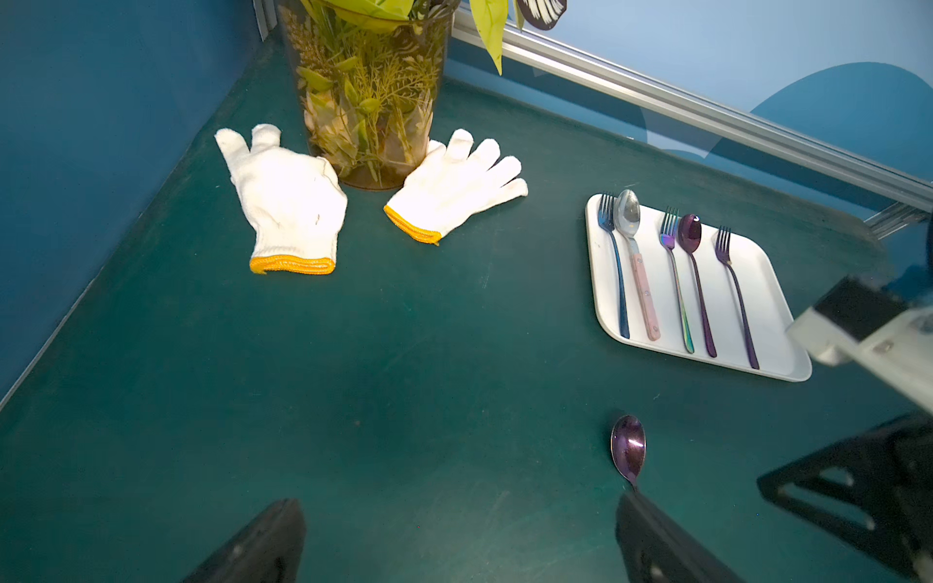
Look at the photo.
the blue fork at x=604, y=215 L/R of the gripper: right
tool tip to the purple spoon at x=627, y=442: 26.5 cm
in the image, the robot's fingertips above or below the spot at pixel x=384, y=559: above
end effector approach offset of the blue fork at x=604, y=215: 37.5 cm
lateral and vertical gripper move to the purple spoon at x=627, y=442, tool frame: right 15.2 cm, down 15.4 cm
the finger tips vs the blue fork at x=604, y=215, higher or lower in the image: lower
